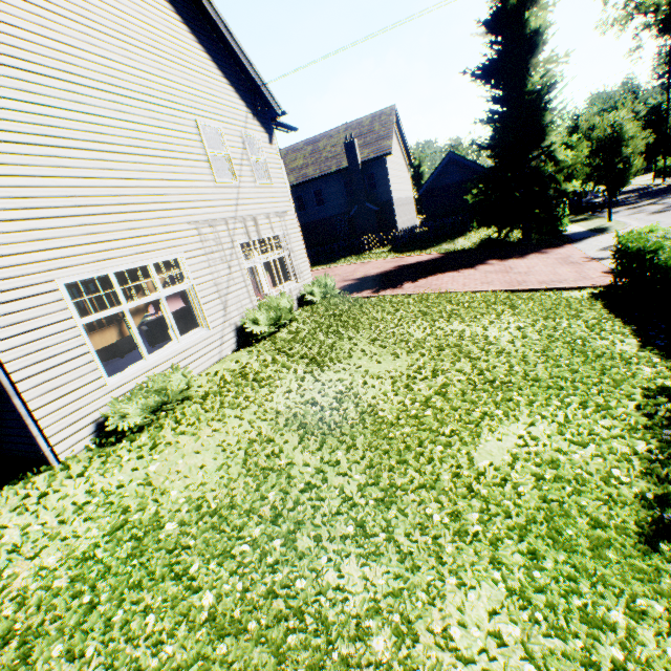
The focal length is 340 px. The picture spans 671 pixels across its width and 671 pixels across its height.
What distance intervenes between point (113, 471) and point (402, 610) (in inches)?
179

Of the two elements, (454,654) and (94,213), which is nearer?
(454,654)

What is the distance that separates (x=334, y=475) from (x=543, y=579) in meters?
2.53

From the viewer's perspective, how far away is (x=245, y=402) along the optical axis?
20.7 ft

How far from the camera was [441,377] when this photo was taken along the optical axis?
6.88 meters

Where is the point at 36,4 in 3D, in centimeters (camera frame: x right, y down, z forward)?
(-520, -575, 583)

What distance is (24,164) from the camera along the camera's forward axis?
5.47 metres

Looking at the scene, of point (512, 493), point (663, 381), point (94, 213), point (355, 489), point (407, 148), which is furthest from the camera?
point (407, 148)

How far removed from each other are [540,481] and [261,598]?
3468 millimetres

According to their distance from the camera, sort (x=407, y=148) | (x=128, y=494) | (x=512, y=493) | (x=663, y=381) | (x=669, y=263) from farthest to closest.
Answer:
(x=407, y=148), (x=669, y=263), (x=663, y=381), (x=128, y=494), (x=512, y=493)

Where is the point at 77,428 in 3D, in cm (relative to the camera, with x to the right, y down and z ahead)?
(-446, 160, 579)

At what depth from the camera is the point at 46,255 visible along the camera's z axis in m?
5.63

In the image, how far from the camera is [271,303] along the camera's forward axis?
1032cm

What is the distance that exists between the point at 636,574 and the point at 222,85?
1342 cm

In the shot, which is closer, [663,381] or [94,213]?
[663,381]

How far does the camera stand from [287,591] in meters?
3.33

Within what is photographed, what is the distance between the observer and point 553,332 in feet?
26.5

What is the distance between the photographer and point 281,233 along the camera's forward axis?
1222 centimetres

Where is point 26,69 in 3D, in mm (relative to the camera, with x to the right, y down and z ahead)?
(-5173, -4453, 5621)

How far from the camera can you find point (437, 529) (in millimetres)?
3770

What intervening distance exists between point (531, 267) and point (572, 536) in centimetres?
1399

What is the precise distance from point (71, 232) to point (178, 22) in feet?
22.6

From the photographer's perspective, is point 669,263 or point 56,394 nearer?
point 56,394
